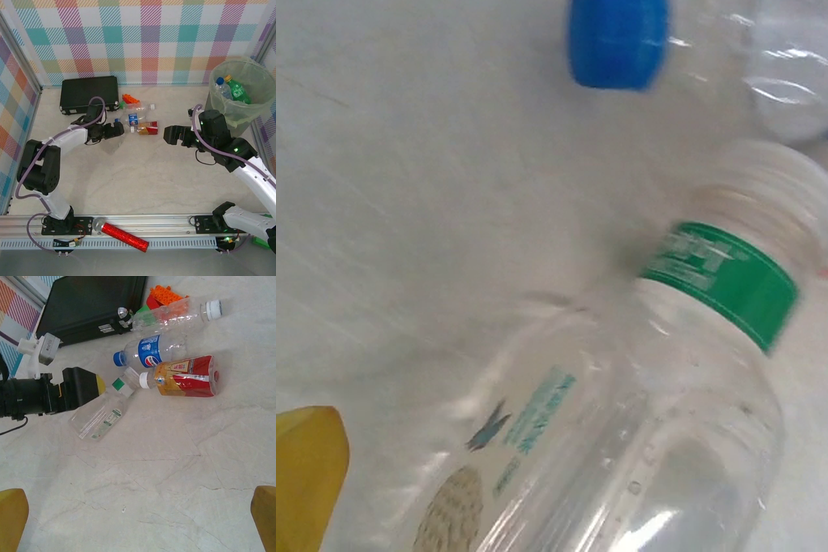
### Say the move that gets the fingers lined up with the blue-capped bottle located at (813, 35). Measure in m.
right: 0.053, then up: 0.063

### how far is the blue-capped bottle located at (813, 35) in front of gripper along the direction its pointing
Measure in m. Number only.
0.068

